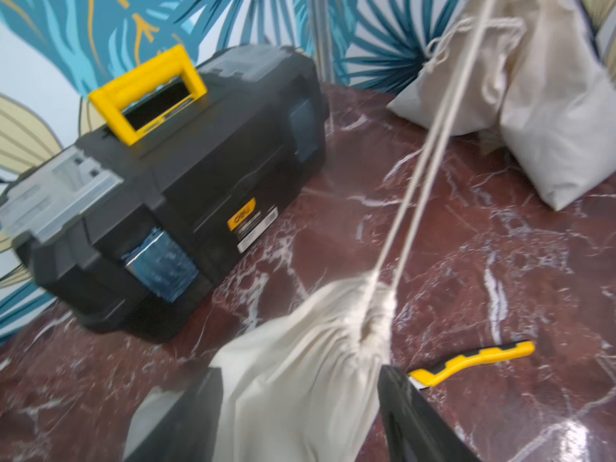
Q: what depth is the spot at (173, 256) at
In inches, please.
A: about 10.7 in
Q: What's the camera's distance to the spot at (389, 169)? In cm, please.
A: about 46.5 cm
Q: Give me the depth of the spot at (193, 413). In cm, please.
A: about 7.0 cm
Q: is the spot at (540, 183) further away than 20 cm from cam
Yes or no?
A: yes
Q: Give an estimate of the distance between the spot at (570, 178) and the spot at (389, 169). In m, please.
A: about 0.230 m
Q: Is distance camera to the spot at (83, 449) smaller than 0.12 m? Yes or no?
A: no
